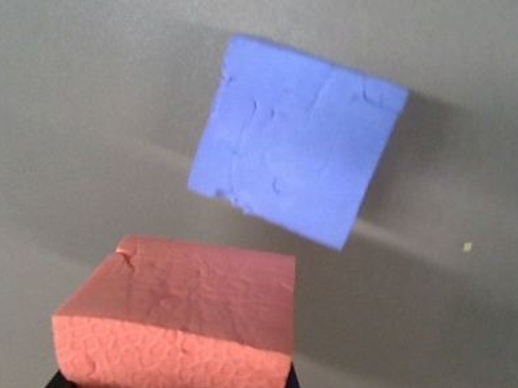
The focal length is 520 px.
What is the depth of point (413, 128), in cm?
21.9
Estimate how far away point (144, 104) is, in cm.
25.2
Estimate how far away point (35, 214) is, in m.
0.287
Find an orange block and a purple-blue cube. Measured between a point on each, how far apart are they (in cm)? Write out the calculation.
Orange block: pixel (174, 338), depth ~ 13.0 cm
Purple-blue cube: pixel (298, 130), depth ~ 17.7 cm
Offset in the image plane ~ 7.0 cm
Depth offset = 17.7 - 13.0 = 4.7 cm
Straight-line distance = sqrt(offset in the image plane**2 + depth offset**2) = sqrt(7.0**2 + 4.7**2) = 8.4 cm
